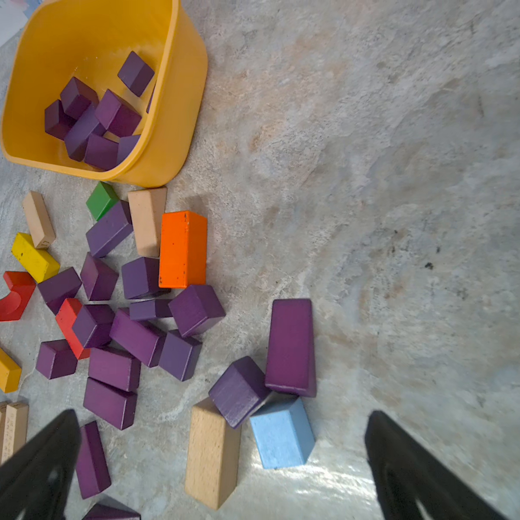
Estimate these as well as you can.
Operator: If you listed the objects in the order a Hebrew reader scans a line, which comes last, the light blue block located at 282,435 or the orange block located at 183,249?
Robot: the orange block
Operator: If a tracker's offset is estimated x minus true x (rightward positive), and it put the estimate on the light blue block located at 282,435 when the truth was the orange block located at 183,249, is the offset negative or positive?
Robot: positive
